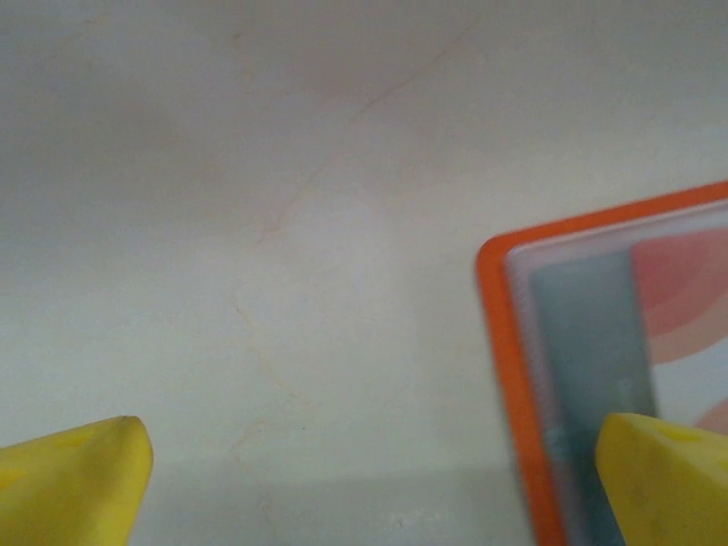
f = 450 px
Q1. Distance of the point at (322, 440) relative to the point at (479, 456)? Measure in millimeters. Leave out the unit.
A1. 41

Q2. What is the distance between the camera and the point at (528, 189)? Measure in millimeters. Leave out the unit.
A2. 112

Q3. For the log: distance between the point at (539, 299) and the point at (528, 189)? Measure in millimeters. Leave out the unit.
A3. 28

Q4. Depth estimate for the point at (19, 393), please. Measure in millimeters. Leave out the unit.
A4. 142

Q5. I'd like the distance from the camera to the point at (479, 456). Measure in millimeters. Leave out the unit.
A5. 113

